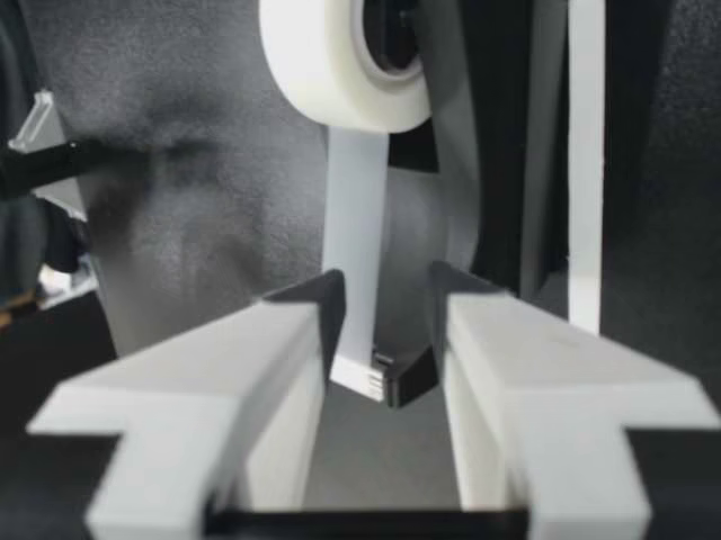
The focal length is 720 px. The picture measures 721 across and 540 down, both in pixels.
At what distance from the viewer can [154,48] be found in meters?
0.305

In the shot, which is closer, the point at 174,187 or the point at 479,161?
the point at 479,161

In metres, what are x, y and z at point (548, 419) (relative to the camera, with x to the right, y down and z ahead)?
(0.016, 0.012, 0.062)

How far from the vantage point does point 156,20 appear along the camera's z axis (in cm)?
29.7

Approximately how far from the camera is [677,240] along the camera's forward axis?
0.182 meters

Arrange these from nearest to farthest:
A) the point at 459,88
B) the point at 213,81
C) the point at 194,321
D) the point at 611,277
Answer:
the point at 459,88
the point at 611,277
the point at 213,81
the point at 194,321

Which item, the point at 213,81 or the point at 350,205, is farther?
the point at 213,81

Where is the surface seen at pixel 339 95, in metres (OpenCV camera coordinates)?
(-0.004, -0.040, 0.153)

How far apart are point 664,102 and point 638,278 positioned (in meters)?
0.047

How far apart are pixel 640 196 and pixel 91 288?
1644mm

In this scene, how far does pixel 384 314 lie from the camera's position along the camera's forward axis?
0.185 m

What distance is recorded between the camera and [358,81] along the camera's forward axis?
0.505ft

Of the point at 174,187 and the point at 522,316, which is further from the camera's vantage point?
the point at 174,187

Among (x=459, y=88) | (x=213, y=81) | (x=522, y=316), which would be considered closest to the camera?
(x=522, y=316)

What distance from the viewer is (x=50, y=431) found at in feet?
0.205

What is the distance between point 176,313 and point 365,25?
24.9 centimetres

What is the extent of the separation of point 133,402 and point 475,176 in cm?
11.4

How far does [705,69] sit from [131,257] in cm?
29.7

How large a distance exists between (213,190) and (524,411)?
266 millimetres

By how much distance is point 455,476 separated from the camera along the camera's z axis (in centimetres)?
27.8

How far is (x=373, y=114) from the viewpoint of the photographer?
0.160 metres

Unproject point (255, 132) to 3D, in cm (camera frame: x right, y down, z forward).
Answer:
(-4.0, -5.8, 28.0)

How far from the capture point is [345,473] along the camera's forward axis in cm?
32.8
